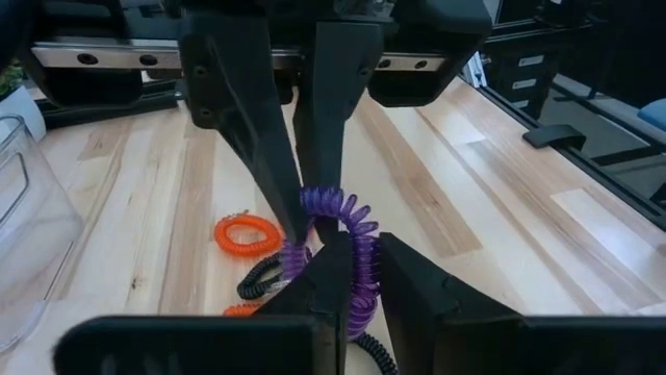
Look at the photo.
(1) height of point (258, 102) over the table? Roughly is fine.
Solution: It's 7 inches up.
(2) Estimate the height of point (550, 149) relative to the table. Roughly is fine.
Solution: Its height is 0 inches.
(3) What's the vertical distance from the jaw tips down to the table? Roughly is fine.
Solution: The tips are 6 inches up.
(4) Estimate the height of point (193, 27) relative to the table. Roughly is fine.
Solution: Its height is 8 inches.
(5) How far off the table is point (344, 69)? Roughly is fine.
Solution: It's 7 inches up.
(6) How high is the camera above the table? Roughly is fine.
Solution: The camera is at 9 inches.
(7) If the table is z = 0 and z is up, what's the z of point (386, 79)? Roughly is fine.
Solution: Its height is 6 inches.
